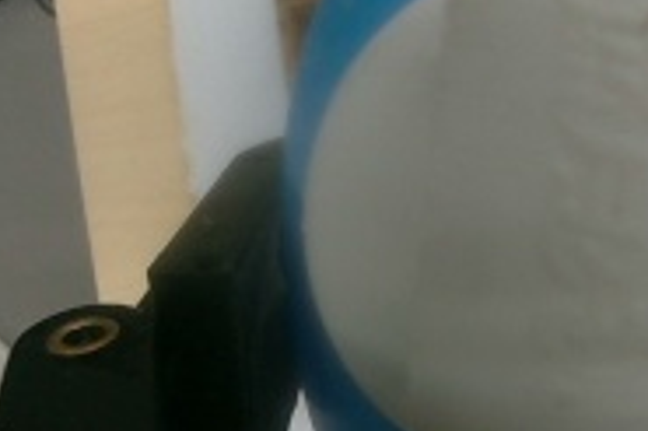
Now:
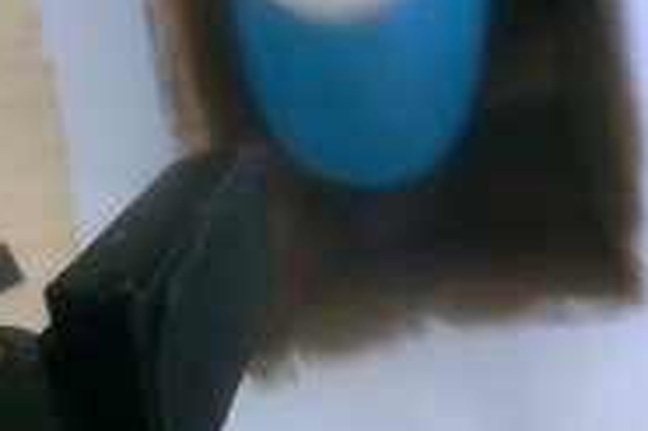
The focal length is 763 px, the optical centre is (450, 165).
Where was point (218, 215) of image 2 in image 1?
on the gripper
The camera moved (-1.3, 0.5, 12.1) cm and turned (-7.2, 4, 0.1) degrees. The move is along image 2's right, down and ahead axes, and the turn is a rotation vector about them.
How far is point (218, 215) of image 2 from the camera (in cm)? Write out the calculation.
Same point in image 1: it moves with the camera, so can't triangulate
Depth ~ 8.4 cm
